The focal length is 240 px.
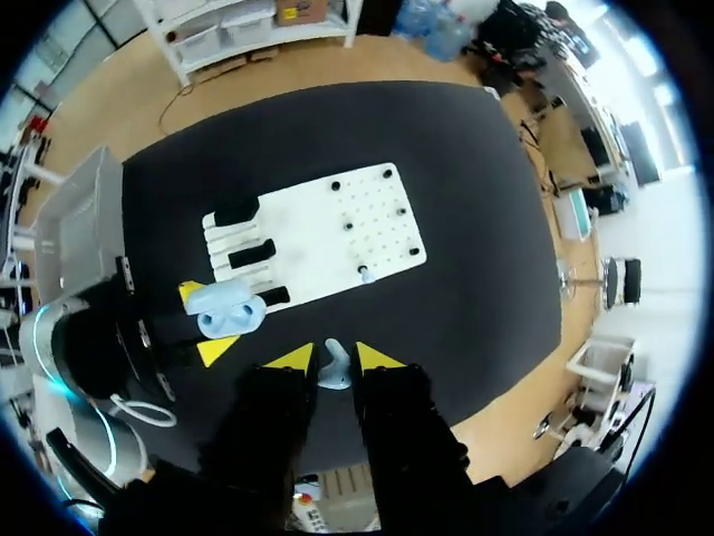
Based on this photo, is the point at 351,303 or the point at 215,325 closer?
the point at 215,325

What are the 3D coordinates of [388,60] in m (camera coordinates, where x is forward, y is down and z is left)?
(1.169, -1.375, -0.317)

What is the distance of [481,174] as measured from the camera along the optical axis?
363 millimetres

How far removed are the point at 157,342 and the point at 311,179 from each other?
0.363 metres

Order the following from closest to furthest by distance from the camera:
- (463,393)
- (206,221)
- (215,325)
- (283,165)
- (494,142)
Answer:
(215,325) → (206,221) → (283,165) → (463,393) → (494,142)

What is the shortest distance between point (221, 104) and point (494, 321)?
1594 millimetres

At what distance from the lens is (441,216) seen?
34.7 cm

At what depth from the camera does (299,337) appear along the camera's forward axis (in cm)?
31.4

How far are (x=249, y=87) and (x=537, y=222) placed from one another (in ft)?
5.050

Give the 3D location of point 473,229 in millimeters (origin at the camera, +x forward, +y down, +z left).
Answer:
(354, -52, -221)

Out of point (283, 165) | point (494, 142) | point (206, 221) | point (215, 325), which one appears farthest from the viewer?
point (494, 142)

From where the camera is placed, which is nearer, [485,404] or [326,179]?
[326,179]

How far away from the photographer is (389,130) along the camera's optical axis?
34.3cm

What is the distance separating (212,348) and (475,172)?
46.1cm

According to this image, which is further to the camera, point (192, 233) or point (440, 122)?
point (440, 122)

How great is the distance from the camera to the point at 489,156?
36.8 cm

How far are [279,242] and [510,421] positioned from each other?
198.9 cm

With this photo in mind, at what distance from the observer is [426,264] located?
34.0 centimetres

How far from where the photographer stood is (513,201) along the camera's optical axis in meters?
0.372

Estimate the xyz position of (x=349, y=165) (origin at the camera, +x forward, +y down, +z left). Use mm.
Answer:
(332, -141, -10)

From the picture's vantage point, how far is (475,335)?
1.144 feet

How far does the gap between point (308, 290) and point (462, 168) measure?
332 mm

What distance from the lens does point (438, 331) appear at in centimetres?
34.0
